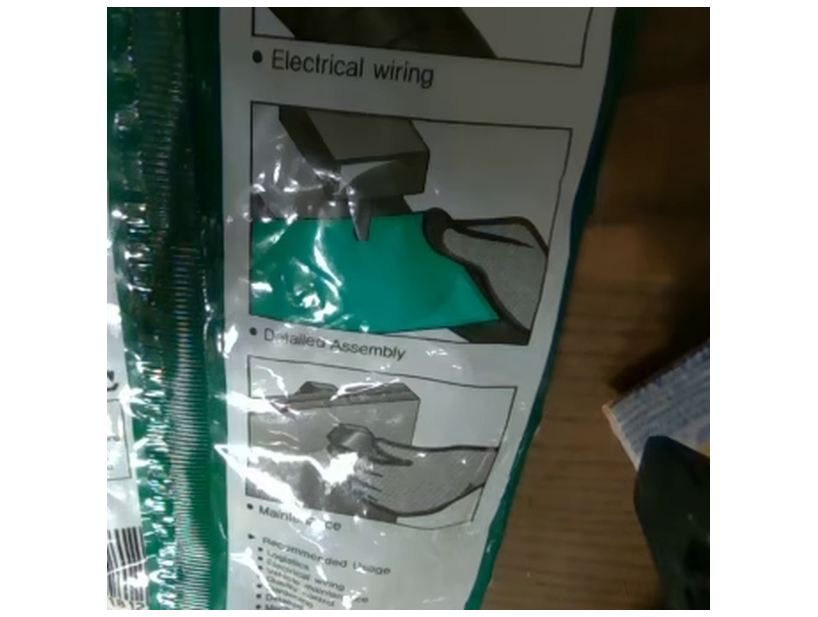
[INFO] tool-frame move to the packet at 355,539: 0.5 cm to the right, 3.4 cm down and 2.2 cm forward
